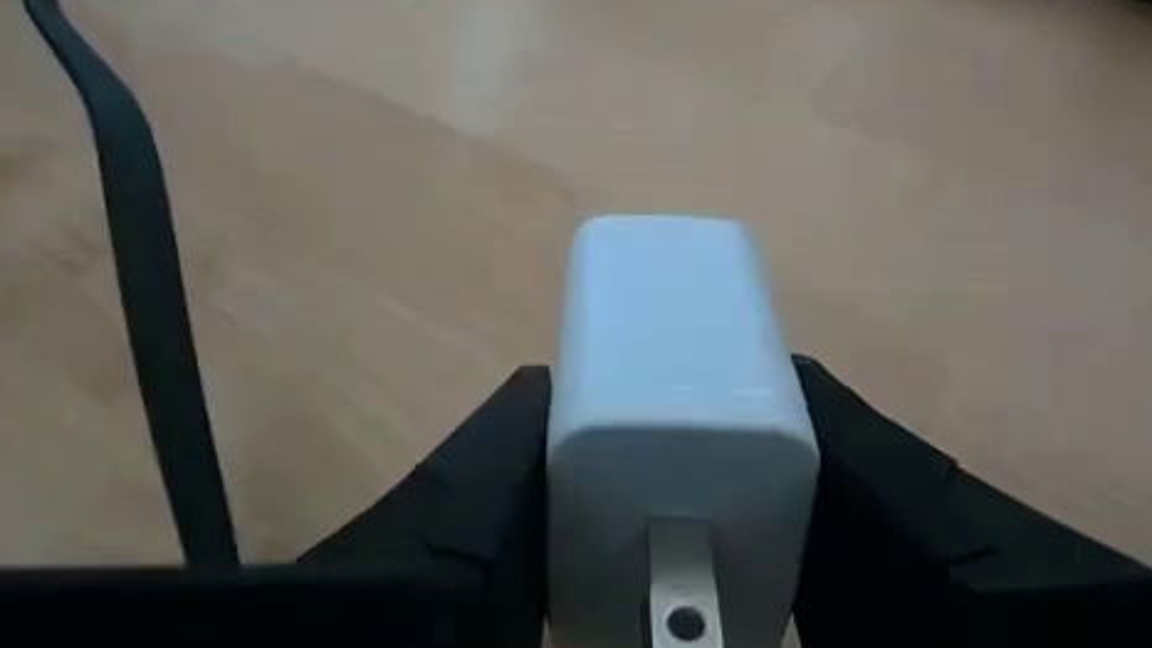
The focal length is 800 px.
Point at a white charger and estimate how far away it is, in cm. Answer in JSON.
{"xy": [681, 439], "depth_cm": 7.2}
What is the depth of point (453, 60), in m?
0.201
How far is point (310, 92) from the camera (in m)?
0.195
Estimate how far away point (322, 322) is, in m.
0.151
